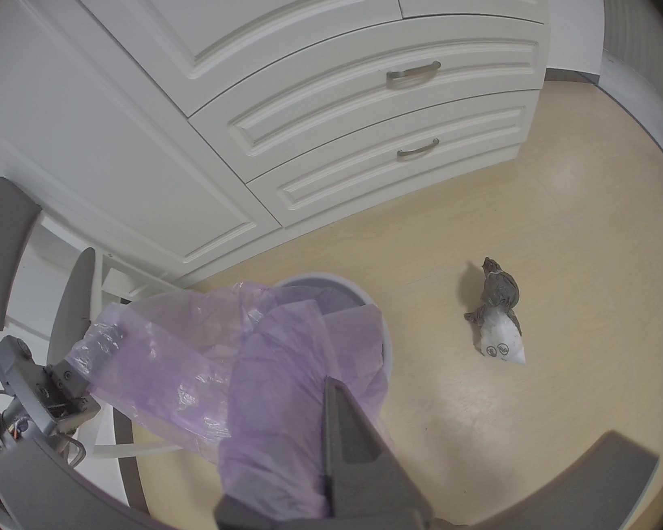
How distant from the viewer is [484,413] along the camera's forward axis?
1.059 feet

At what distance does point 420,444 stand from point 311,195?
625mm

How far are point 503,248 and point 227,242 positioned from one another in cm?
75.4

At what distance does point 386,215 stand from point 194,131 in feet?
1.677

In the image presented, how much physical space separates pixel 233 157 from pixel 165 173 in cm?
15.2

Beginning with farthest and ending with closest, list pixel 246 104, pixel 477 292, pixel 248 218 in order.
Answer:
pixel 248 218 → pixel 477 292 → pixel 246 104

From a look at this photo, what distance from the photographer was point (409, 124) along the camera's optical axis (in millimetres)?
393

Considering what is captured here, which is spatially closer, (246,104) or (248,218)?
(246,104)

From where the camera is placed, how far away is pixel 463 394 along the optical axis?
1.169 ft

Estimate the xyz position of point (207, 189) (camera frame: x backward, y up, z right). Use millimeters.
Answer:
(-410, 172, -273)

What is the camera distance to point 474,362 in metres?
0.377

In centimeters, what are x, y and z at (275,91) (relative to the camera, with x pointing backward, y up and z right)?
(-28.4, 29.1, -8.8)

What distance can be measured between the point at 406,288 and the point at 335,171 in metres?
0.321

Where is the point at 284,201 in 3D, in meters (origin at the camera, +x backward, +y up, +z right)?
(-0.510, 0.159, -0.115)

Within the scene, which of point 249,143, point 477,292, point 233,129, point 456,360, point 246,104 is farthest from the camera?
point 477,292

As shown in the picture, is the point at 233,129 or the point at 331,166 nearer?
the point at 233,129

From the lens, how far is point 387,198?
596 mm

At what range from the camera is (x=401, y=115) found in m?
0.372

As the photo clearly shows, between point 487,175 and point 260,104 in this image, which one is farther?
point 487,175

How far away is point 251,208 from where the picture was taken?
0.497 m

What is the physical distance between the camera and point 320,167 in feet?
1.473

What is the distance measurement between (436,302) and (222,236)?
0.590 meters

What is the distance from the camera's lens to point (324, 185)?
0.491 metres
